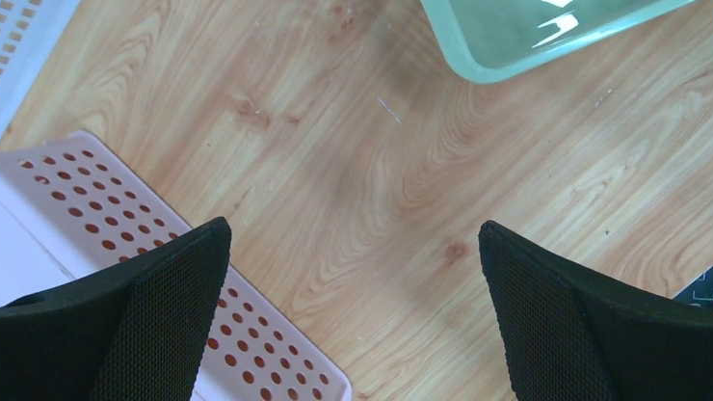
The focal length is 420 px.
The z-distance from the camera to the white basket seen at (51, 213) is 245 mm.
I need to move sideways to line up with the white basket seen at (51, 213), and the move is 181 mm to the left.
